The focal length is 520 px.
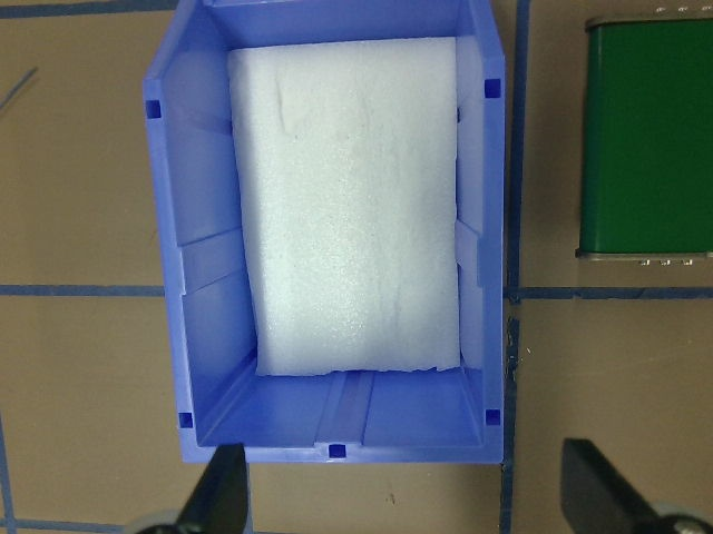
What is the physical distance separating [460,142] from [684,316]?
243mm

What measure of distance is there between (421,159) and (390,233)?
0.061 meters

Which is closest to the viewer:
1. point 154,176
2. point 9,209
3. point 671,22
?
point 154,176

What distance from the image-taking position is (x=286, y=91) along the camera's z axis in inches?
15.54

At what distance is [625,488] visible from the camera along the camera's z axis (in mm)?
116

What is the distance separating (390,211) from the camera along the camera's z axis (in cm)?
40.2

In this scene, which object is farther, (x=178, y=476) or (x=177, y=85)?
(x=178, y=476)

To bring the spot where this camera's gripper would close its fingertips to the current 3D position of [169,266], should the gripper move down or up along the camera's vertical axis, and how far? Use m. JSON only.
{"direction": "up", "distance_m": 0.059}

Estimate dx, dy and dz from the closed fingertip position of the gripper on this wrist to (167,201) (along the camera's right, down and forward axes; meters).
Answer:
(-0.126, -0.097, 0.147)

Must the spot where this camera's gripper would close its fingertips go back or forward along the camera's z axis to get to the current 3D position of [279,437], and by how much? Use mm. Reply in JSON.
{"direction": "forward", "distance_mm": 178}

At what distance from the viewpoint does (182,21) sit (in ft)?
1.094

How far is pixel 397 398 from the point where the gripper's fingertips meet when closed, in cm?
22.6

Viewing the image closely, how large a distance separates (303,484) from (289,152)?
0.988 feet

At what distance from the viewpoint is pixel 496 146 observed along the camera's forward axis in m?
0.286

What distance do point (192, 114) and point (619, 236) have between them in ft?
0.979

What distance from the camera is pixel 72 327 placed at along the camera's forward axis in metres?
0.473

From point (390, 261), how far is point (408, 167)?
0.075 m

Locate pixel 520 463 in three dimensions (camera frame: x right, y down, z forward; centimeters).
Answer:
(14.4, 17.3, 46.0)

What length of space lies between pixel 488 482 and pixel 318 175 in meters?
0.311

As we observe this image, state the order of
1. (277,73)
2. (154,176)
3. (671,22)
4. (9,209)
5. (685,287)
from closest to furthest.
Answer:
(154,176)
(671,22)
(277,73)
(685,287)
(9,209)

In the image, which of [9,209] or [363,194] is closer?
[363,194]

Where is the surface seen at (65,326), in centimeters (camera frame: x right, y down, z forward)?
(-27.0, 5.3, 47.3)

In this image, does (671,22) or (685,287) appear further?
(685,287)

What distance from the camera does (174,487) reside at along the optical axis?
49.1 cm

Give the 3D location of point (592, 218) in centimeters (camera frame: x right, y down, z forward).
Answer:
(16.1, -3.5, 35.8)

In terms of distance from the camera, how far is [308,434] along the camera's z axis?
34.1 centimetres

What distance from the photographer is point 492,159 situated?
287mm
